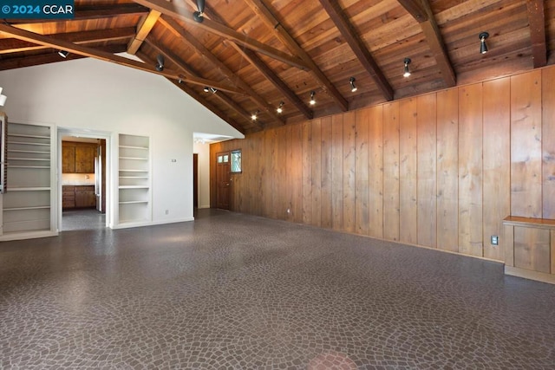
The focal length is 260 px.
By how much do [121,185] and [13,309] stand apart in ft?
15.5

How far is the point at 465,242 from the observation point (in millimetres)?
4039

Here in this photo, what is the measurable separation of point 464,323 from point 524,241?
1765mm

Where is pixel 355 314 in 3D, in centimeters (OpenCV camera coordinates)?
(68, 113, 229)

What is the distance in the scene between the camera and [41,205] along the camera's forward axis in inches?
216

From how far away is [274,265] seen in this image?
3578 mm

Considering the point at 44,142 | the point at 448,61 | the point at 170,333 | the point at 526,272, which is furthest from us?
the point at 44,142

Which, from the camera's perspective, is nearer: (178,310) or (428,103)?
(178,310)

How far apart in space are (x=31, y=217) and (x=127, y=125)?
108 inches

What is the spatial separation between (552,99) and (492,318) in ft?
9.73

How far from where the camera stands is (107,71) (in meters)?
6.08

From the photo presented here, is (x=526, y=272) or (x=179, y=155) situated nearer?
(x=526, y=272)

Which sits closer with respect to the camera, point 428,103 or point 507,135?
point 507,135

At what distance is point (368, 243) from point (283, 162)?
337 cm

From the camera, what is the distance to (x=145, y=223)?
6648mm

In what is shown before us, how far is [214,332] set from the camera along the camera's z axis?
2.01 m

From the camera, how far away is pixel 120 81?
6.25 m

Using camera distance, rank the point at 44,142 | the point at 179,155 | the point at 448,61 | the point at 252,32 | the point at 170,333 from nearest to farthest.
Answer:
the point at 170,333, the point at 448,61, the point at 252,32, the point at 44,142, the point at 179,155

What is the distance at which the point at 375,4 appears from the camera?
3445 mm

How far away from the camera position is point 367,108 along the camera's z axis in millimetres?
5250

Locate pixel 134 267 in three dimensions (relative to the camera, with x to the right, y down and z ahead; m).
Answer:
(-1.89, 1.09, 3.47)

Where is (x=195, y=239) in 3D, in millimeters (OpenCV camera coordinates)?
(-1596, 1064, 5117)

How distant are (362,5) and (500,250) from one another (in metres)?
3.90
